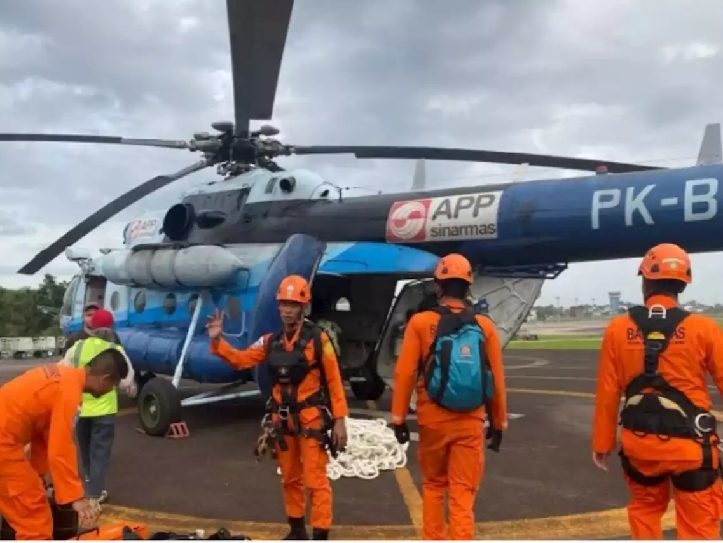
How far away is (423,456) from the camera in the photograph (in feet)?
14.4

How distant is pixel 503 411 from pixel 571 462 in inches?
145

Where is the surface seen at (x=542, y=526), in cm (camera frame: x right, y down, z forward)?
(144, 203, 549)

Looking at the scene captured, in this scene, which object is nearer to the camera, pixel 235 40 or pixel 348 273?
pixel 235 40

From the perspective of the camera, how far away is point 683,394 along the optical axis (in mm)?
3582

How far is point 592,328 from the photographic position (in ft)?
228

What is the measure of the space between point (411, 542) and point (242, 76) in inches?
229

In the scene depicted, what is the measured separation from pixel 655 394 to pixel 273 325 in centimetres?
584

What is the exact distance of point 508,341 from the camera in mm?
9473

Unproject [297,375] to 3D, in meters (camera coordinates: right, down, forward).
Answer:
(-0.46, 0.75, 4.95)

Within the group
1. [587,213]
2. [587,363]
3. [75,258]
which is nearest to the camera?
[587,213]

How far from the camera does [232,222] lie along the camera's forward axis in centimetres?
1109

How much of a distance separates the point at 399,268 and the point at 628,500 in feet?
13.5

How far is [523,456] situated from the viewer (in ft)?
26.3

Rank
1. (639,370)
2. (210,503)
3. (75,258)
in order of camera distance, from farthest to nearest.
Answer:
1. (75,258)
2. (210,503)
3. (639,370)

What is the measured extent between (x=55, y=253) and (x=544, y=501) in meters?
8.76

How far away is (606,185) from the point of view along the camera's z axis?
849 cm

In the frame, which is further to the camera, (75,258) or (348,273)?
(75,258)

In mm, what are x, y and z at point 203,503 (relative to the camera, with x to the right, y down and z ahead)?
(-1434, 2096, 6163)

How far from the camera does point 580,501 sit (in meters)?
6.14

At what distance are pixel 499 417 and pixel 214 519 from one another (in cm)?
268

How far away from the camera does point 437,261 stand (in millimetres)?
9285

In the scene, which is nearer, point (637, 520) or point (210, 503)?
point (637, 520)
